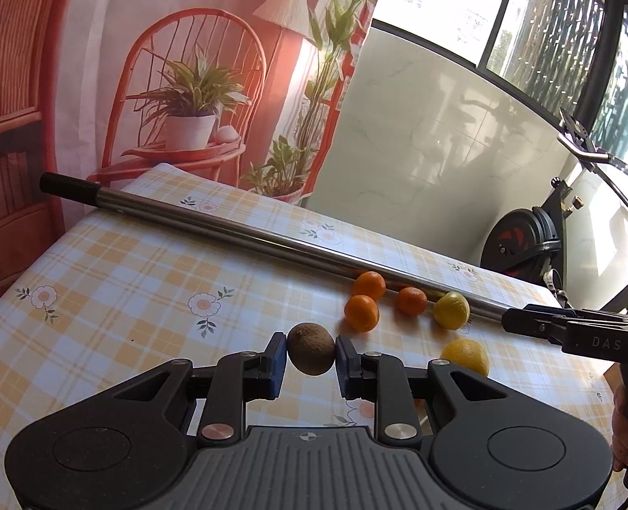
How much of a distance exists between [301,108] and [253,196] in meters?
0.569

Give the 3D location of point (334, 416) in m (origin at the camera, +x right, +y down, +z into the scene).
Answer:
(0.017, 0.129, 0.226)

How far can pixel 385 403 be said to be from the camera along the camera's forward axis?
0.071 metres

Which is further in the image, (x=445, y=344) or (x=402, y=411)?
(x=445, y=344)

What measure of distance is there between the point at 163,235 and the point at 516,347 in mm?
503

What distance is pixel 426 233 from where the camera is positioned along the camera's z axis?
156.8 cm

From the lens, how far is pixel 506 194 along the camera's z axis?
1.408m

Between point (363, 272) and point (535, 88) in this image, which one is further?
point (535, 88)

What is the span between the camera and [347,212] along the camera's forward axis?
1512 mm

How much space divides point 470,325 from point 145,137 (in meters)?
0.668

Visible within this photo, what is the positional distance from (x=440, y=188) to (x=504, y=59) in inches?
33.37

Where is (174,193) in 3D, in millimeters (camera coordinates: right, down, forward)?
(-208, -95, 430)

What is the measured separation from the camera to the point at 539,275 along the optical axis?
1.009m

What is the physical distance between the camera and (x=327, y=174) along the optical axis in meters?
1.403

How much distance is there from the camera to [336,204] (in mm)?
1487

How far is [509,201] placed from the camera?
1.423 metres

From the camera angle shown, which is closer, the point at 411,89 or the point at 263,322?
the point at 263,322

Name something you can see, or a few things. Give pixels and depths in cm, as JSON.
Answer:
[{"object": "long metal pole", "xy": [274, 239], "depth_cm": 36.2}, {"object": "bigger lemon", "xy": [465, 356], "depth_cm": 25.8}, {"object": "counter", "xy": [119, 284], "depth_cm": 25.9}, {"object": "brown kiwi", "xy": [311, 347], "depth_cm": 13.3}, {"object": "yellow citrus", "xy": [450, 311], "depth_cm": 34.4}]
